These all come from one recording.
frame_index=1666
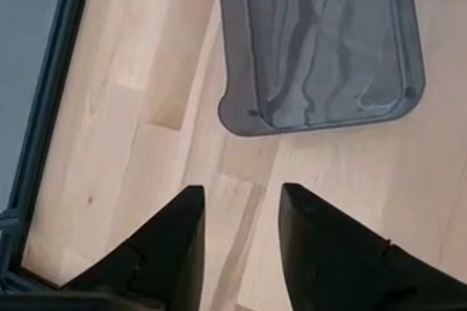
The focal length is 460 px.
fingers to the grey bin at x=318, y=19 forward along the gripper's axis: 0.306 m.
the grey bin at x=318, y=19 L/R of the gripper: Right.
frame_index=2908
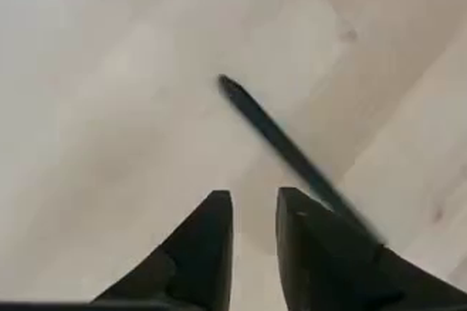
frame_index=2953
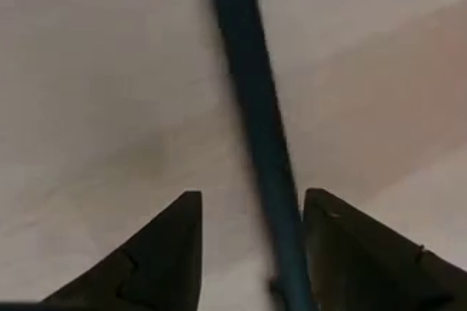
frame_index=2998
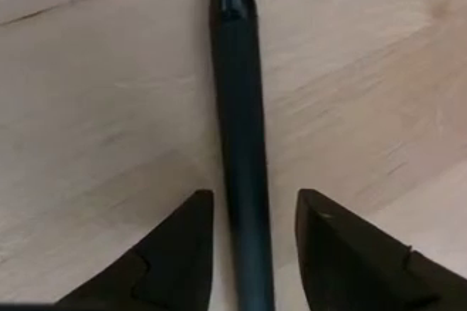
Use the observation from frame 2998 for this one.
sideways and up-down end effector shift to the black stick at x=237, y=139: 0.004 m left, then 0.027 m up.
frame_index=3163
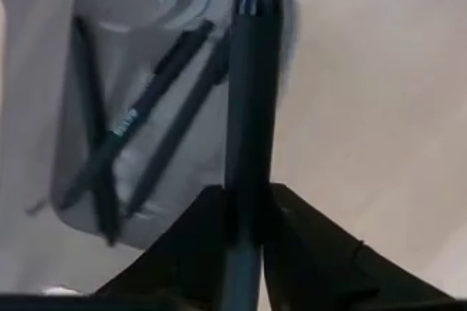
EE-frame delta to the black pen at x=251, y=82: 0.001 m right, then 0.032 m up, then 0.003 m back.
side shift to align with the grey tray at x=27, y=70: 0.106 m left.
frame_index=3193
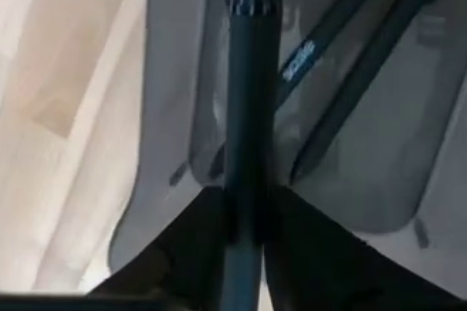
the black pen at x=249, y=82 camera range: 0.090 m.
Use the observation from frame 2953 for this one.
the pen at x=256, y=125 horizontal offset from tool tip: 0.004 m right.
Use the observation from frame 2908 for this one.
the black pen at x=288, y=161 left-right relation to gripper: Right.
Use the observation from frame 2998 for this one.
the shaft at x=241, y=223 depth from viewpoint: 0.084 m.
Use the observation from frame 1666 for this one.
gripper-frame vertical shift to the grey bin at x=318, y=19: 0.010 m up.
